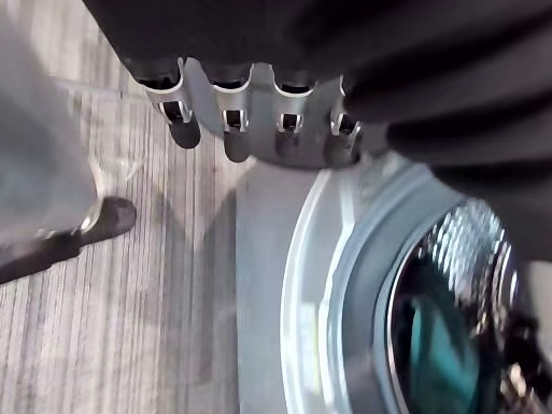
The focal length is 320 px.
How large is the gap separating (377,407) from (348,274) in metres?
0.124

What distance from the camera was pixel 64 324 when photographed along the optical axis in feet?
1.681

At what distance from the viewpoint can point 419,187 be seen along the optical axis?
9.90 inches

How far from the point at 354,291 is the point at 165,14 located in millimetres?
303

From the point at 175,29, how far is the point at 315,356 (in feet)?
1.144

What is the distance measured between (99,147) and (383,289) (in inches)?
20.05

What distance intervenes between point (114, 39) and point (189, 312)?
0.559m

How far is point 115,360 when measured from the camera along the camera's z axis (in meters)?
0.530

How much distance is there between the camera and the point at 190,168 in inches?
24.60

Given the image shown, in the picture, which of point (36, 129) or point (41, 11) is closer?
point (36, 129)

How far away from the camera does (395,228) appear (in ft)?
0.939

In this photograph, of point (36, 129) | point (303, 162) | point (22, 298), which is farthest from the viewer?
point (22, 298)

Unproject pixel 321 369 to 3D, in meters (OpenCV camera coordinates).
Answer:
(0.048, 0.170, 0.340)

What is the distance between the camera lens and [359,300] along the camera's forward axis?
0.323m

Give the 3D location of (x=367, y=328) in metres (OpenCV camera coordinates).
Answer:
(0.092, 0.122, 0.322)

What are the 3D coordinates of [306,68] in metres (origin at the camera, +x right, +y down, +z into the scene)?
(0.006, -0.027, 0.063)

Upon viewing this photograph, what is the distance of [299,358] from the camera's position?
0.371 m

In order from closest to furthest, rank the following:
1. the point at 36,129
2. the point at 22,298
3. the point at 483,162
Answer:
the point at 483,162, the point at 36,129, the point at 22,298

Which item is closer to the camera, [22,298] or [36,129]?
[36,129]

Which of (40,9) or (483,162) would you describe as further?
(40,9)

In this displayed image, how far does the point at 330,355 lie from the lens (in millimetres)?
332

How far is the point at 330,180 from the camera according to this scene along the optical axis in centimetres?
32.7

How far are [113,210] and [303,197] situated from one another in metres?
0.335
